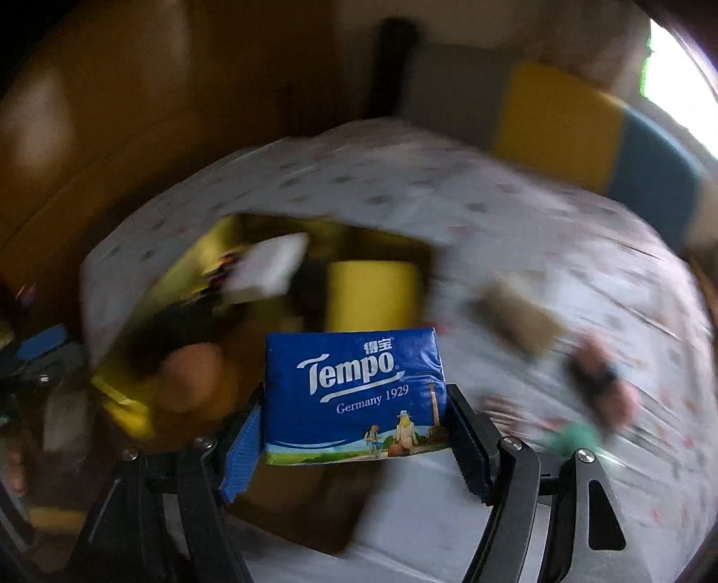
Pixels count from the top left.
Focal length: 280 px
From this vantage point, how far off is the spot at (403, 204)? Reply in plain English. The distance between the camera and the spot at (403, 204) comes out to 41.1 centimetres.
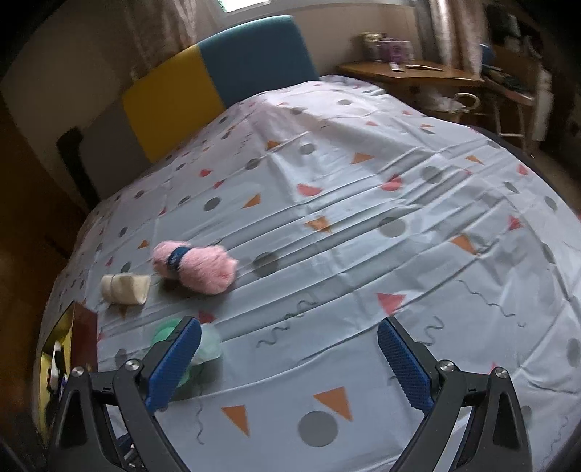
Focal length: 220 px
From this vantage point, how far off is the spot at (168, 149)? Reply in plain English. The distance between the camera and the spot at (168, 149) comes out to 72.6 centimetres.
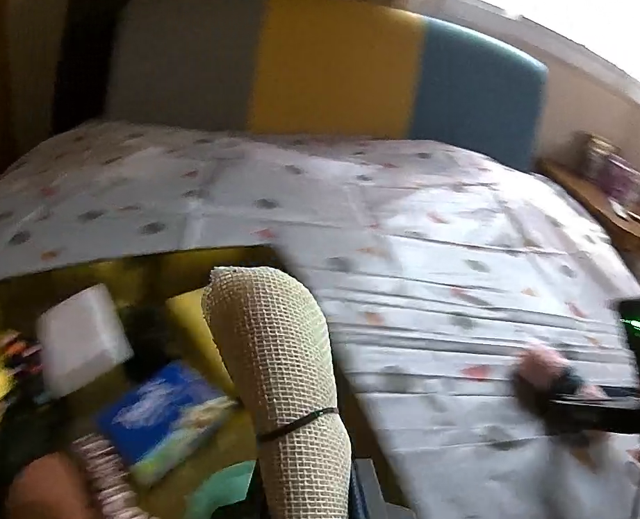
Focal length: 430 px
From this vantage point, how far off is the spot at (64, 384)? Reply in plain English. The distance between the camera and the spot at (64, 384) comes out to 23.8 centimetres.
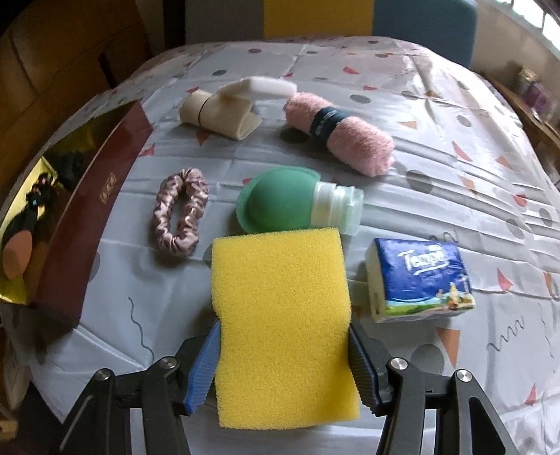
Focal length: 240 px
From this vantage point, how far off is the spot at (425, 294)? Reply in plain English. The distance between the camera and the spot at (425, 294) comes out to 11.8 centimetres.
